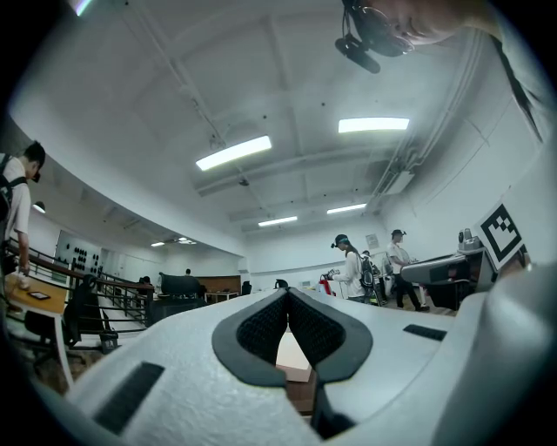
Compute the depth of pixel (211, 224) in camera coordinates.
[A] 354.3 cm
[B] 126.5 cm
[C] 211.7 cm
A
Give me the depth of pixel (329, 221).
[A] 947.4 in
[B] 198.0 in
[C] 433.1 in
B
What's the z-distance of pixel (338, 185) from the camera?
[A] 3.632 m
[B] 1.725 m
A
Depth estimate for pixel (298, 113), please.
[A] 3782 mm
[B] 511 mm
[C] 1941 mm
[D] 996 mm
C
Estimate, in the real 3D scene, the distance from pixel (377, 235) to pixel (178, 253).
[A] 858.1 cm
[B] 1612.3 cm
A
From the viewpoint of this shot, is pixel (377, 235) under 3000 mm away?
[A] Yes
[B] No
B
